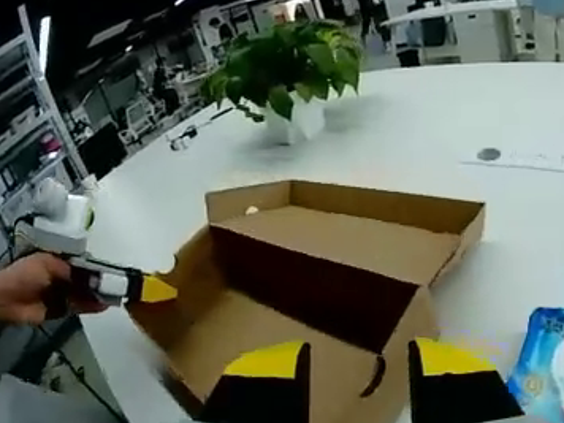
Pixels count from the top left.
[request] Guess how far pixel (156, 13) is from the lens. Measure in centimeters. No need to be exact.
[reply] Around 516 centimeters.
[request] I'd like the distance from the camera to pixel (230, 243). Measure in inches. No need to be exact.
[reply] 16 inches.
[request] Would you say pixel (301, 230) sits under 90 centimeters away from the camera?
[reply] yep
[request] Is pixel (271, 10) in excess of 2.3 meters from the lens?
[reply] yep
